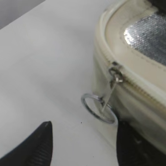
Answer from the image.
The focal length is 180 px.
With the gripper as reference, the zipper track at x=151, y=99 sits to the right.
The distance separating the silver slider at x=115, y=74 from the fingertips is 0.05 m.
